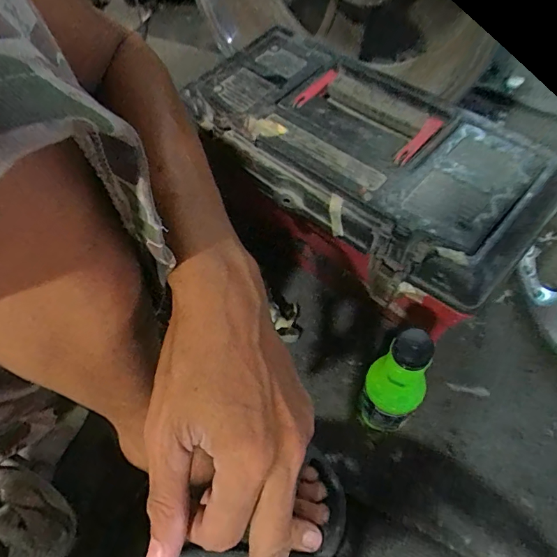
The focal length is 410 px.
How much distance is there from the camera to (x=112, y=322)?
21.4 centimetres

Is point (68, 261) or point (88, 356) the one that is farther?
point (88, 356)

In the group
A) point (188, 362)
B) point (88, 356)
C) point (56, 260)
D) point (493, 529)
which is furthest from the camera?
point (493, 529)

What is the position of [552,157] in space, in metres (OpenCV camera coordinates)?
(0.254, -0.112, 0.383)

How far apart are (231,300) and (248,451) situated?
73mm

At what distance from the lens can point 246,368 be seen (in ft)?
0.663

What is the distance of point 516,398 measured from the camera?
1.559ft

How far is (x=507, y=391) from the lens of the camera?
1.573 feet

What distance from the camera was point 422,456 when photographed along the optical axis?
455 millimetres

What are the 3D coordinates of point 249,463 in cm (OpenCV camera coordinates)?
(-1.3, 8.2, 18.4)

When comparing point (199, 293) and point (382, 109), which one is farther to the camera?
point (382, 109)

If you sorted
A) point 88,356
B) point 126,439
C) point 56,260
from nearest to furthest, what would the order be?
point 56,260
point 88,356
point 126,439

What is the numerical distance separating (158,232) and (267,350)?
0.087 metres

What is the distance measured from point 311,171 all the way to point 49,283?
0.295 metres

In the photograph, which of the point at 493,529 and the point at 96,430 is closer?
the point at 493,529

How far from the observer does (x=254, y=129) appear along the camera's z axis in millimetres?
444

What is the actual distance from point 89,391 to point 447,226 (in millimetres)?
305

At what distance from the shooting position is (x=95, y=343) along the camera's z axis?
22.2 centimetres

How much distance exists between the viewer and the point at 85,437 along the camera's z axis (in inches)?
19.30

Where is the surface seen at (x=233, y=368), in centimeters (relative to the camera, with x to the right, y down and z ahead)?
(-2.2, 4.4, 20.0)

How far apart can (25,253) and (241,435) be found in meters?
0.116

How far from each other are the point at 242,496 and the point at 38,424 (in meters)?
0.222

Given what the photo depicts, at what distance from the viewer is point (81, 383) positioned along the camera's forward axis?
258 millimetres
